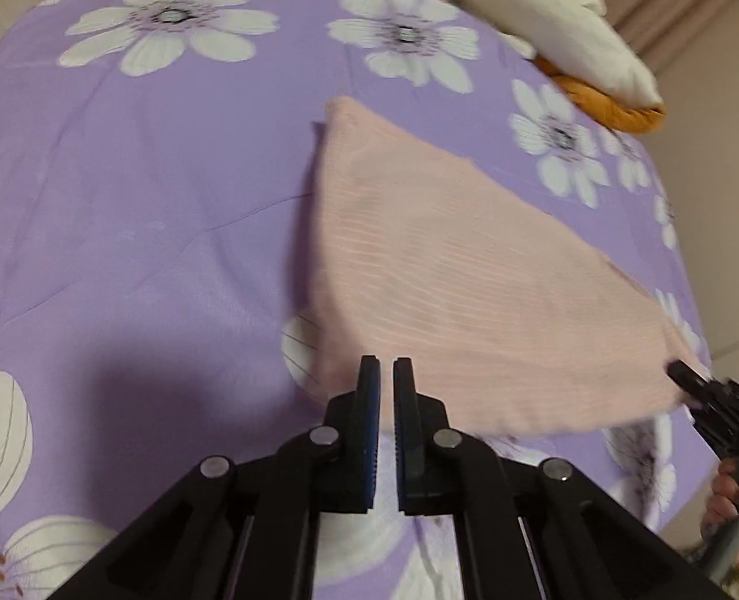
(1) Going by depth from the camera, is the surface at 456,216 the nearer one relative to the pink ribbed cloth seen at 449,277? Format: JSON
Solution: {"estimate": false}
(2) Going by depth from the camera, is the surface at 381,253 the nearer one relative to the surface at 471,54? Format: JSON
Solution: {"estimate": true}
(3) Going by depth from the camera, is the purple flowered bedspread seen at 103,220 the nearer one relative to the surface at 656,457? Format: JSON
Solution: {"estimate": true}
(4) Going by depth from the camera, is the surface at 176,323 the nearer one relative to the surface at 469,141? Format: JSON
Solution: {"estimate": true}
